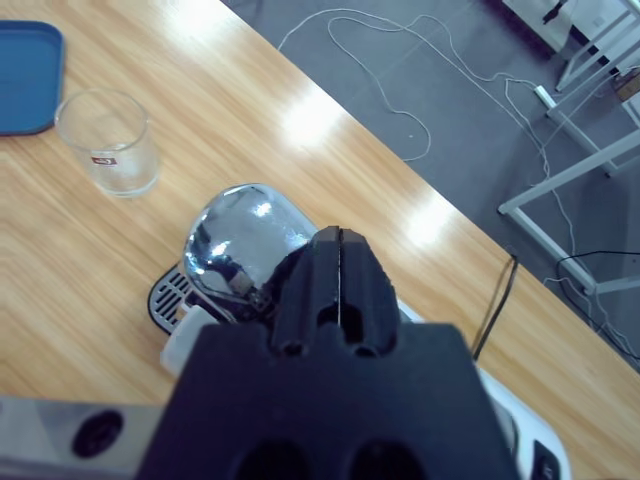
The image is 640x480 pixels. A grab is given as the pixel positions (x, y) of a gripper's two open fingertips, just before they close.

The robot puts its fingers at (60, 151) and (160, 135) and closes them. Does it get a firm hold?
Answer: Yes

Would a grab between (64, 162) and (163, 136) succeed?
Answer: Yes

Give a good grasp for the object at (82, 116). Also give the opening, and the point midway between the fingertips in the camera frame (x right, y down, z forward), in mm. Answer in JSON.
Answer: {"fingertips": [[54, 147], [154, 119]], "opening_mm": 90, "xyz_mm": [-212, -117, 281]}

